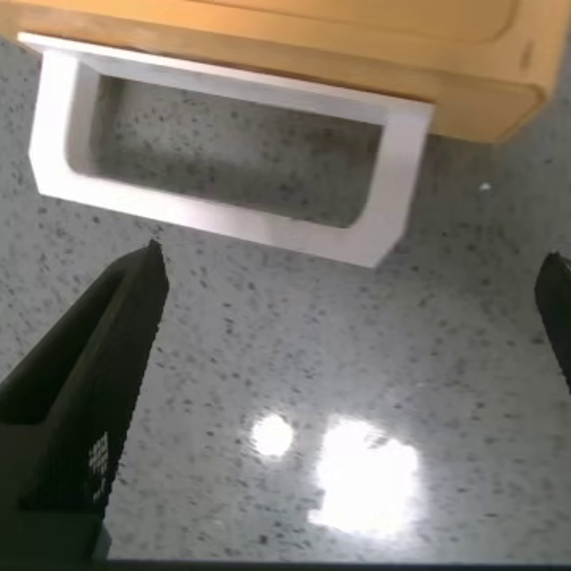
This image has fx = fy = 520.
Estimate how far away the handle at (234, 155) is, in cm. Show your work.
True size: about 14.5 cm
Edge pixels: (34, 118), (413, 188)
Size in the image = sqrt((413 - 34)^2 + (188 - 118)^2) = 385 px
Distance = focal length * true size / size in the image = 520 * 14.5 / 385 = 19.6 cm
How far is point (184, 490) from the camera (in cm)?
24.3
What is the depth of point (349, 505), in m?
0.232
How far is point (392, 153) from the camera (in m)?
0.176
